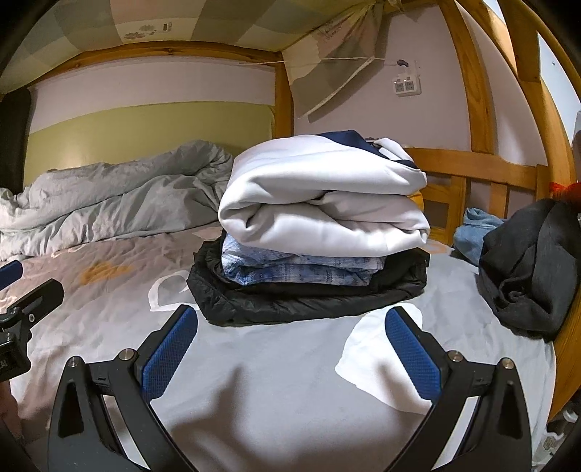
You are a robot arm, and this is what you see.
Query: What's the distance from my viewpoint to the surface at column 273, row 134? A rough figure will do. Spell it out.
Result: One thousand one hundred seventy-one millimetres
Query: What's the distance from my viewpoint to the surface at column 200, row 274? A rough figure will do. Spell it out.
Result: Two hundred twenty millimetres
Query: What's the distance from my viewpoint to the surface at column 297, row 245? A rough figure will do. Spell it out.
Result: One hundred eighty-one millimetres
